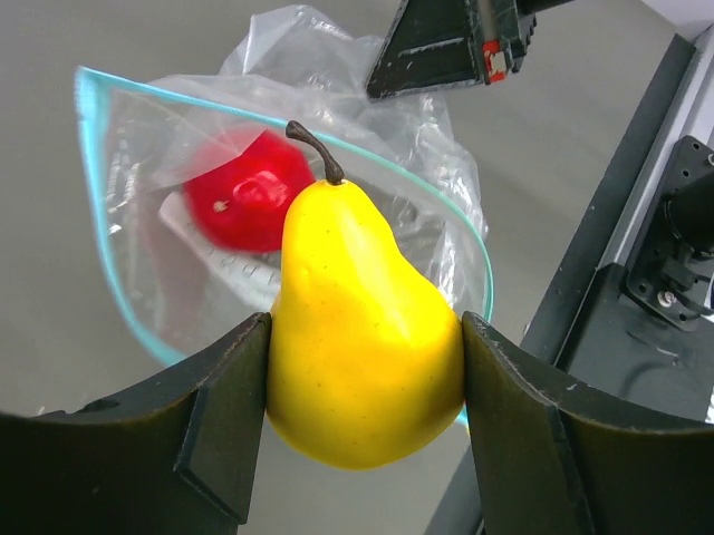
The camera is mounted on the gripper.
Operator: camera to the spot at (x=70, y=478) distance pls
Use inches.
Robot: It's roughly 2.1 in from the lens.
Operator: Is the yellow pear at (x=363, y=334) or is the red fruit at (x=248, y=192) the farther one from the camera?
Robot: The red fruit sits farther back.
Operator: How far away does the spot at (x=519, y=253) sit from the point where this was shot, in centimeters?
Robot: Close to 34.8 cm.
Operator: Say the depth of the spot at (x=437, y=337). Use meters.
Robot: That's 0.125 m.
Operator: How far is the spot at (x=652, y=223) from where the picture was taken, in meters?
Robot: 0.376 m or so.
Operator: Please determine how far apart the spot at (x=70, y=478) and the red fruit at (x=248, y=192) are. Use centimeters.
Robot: It's about 18.6 cm.
